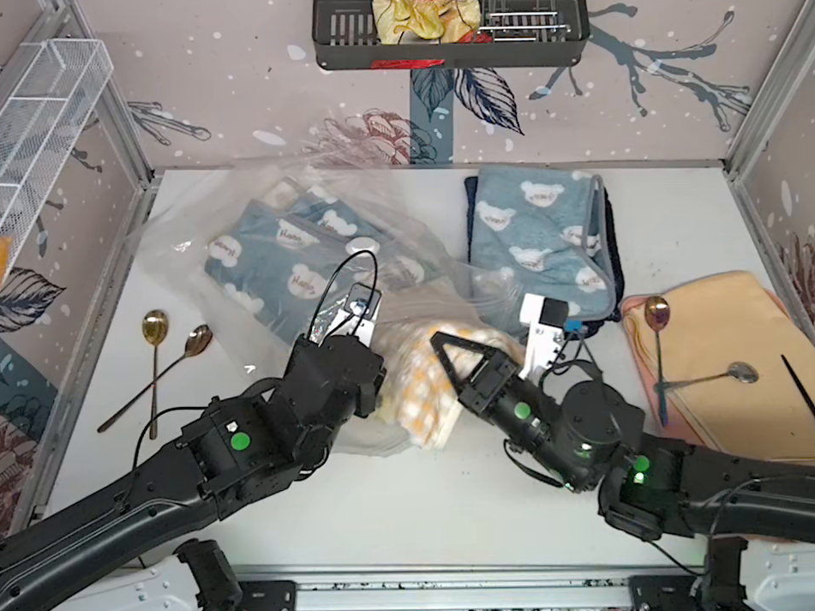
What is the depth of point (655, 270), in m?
1.079
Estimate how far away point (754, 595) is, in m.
0.613
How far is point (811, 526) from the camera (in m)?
0.481
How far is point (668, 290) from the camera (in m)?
1.032
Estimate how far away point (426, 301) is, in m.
0.945
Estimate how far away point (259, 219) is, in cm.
106.6
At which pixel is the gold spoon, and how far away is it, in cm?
(155, 325), 99.5 cm
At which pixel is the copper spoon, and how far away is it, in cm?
(199, 338), 98.1 cm
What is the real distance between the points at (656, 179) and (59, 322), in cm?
109.8
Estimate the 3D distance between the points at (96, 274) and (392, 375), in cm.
71.6
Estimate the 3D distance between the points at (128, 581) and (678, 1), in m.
1.102
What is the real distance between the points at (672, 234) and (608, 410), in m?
0.688
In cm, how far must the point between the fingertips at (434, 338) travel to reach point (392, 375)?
6.2
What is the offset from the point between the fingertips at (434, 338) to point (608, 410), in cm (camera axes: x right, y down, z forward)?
14.1, 3.2, -15.3
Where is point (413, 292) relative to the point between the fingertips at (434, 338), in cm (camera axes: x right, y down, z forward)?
-2.1, -1.8, 26.9
